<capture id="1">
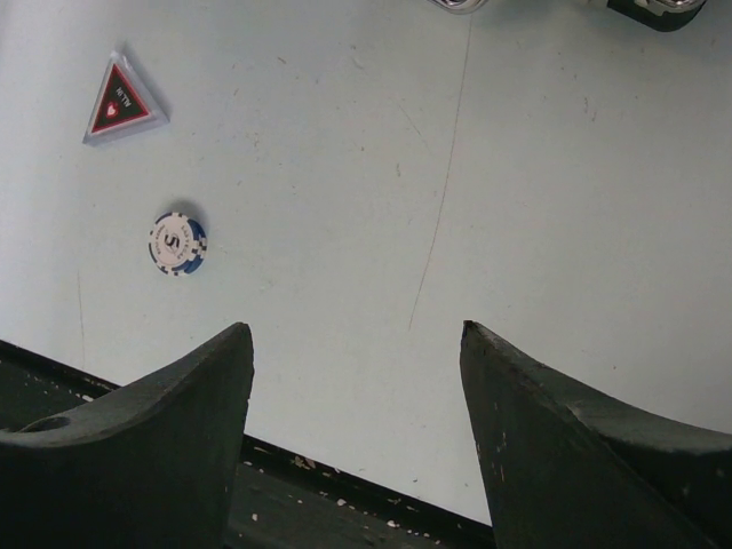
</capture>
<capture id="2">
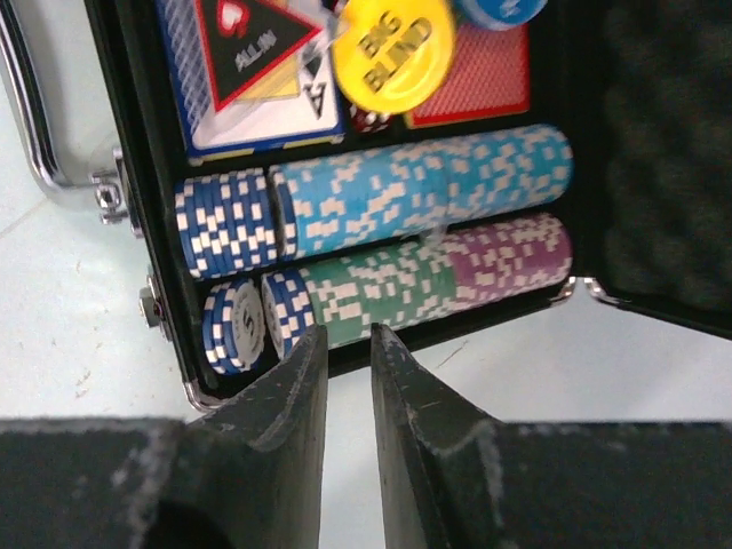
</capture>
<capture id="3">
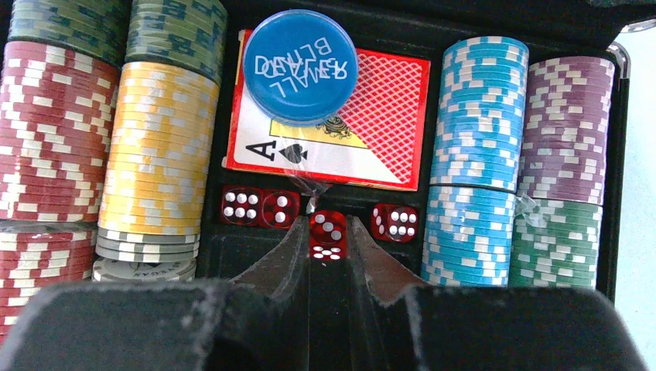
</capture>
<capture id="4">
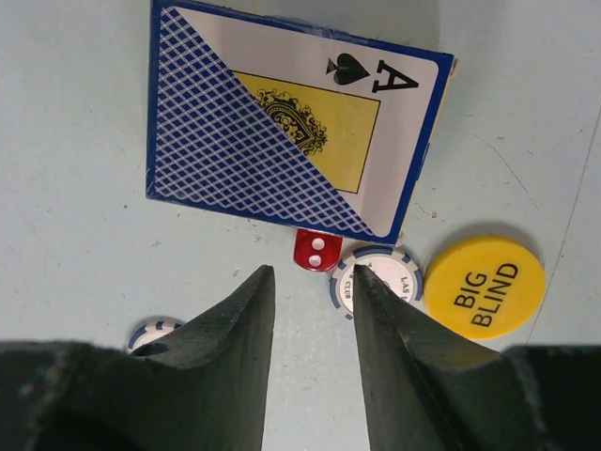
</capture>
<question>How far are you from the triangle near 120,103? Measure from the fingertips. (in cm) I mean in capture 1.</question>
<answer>30.0 cm</answer>
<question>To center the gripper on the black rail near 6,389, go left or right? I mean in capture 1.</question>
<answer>Left</answer>
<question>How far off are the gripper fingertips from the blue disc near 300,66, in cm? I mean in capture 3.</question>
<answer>7.1 cm</answer>
